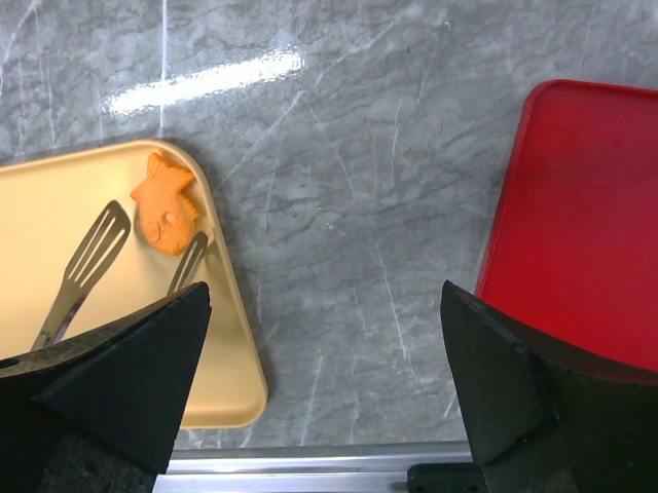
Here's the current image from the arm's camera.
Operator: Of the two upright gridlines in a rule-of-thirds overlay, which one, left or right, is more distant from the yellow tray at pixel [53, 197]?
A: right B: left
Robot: A
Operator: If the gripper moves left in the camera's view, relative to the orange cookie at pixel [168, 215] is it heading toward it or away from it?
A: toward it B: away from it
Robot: A
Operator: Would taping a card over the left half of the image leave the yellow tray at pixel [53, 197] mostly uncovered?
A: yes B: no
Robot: B
